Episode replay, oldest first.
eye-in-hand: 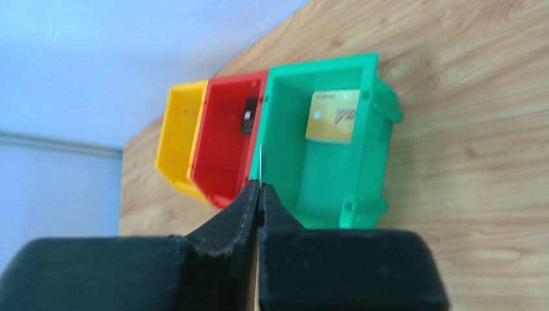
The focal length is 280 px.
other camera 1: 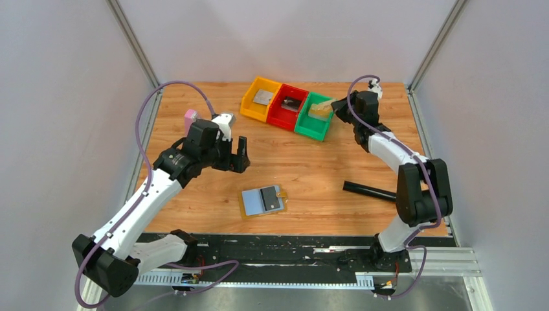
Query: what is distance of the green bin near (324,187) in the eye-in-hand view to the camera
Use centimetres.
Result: 31.8 cm.
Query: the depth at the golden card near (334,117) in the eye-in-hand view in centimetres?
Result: 29.8 cm.
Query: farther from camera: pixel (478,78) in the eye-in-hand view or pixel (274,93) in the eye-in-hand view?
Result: Pixel (274,93) in the eye-in-hand view.
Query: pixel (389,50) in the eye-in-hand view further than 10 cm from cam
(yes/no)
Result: Yes.
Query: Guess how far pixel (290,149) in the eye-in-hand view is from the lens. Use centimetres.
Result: 32.2 cm.
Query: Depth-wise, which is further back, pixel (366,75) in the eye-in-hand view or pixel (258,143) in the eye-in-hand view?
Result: Pixel (258,143) in the eye-in-hand view.
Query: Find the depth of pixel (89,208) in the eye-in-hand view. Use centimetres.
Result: 75.5 cm.
